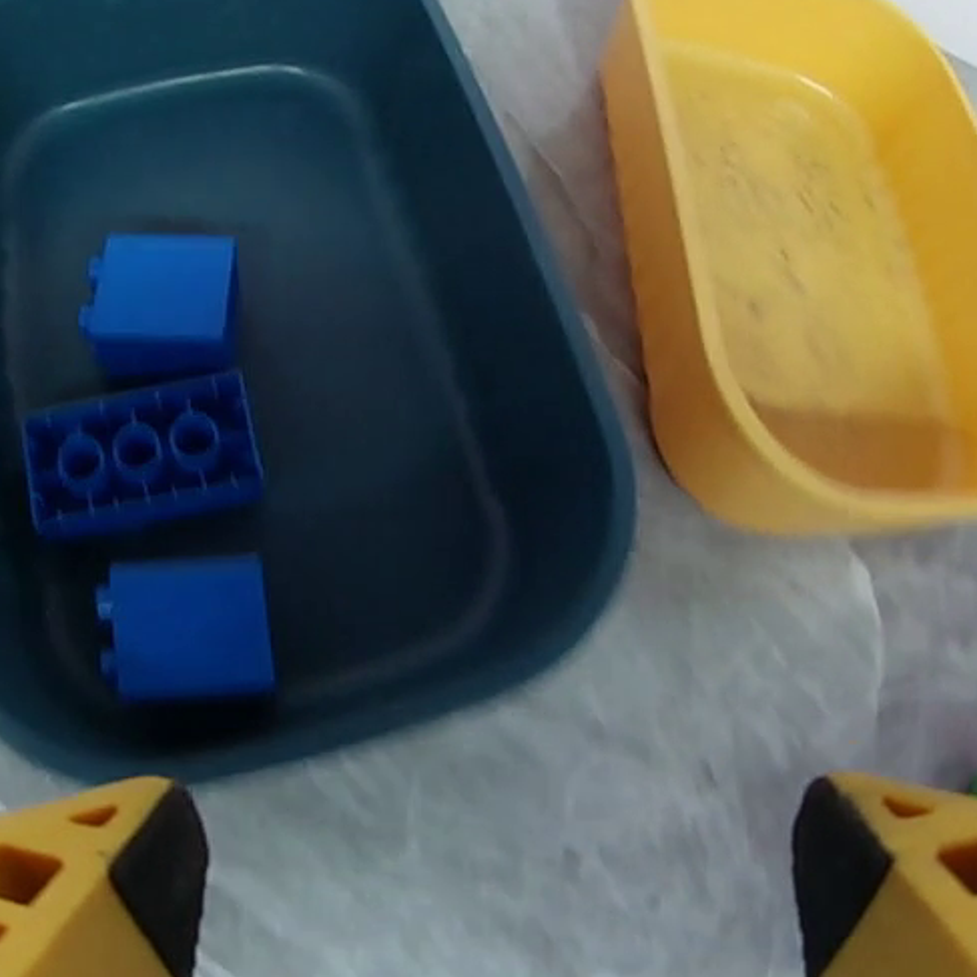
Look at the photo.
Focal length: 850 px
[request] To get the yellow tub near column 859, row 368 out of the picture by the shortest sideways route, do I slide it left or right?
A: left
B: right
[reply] B
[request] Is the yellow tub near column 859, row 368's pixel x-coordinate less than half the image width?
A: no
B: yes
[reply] A
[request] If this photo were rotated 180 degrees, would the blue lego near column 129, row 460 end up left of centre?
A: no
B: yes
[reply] A
